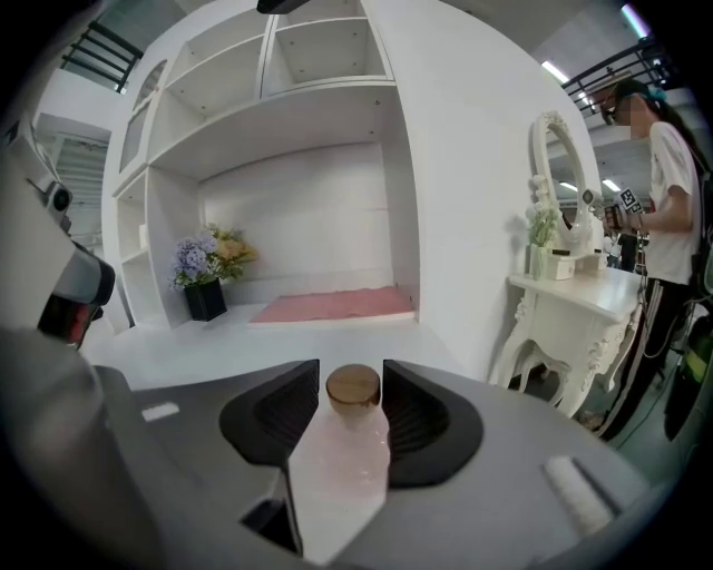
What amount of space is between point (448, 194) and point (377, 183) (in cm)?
24.7

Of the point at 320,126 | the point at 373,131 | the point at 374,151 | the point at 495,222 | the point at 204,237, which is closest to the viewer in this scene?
the point at 204,237

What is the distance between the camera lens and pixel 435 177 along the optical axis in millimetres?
480

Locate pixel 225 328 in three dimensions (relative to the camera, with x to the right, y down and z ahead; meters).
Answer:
(-0.337, 0.124, 0.372)

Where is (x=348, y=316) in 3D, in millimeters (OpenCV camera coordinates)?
(-13, 78, 370)

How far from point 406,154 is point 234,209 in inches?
22.70

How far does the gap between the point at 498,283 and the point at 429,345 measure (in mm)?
565

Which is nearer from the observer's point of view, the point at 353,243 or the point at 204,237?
the point at 204,237

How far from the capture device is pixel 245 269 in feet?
1.816

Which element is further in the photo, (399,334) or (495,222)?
(495,222)

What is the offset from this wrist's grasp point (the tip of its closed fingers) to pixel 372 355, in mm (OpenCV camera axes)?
(37, 68, 155)

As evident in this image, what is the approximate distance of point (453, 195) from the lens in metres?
0.493

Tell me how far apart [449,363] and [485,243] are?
0.541 m

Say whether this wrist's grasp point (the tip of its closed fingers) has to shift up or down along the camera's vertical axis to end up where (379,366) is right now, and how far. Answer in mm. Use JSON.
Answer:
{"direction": "down", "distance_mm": 74}

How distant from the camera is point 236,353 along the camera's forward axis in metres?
0.277

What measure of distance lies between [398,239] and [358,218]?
0.525ft

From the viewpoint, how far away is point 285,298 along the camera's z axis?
0.531 m

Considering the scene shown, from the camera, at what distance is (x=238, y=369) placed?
0.236 meters

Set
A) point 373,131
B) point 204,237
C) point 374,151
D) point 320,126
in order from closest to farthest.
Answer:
point 204,237 → point 320,126 → point 373,131 → point 374,151

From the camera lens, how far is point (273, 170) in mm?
477

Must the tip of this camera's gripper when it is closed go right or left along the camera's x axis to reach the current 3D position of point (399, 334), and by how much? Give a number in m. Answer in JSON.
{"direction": "right", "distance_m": 0.094}

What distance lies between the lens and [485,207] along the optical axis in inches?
19.72

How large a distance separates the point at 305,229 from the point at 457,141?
627mm

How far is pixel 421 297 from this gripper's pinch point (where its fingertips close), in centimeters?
26.3

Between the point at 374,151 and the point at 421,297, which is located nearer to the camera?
the point at 421,297

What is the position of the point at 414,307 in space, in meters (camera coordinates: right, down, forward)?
(0.134, 0.058, 0.358)

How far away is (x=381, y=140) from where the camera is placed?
1.425 ft
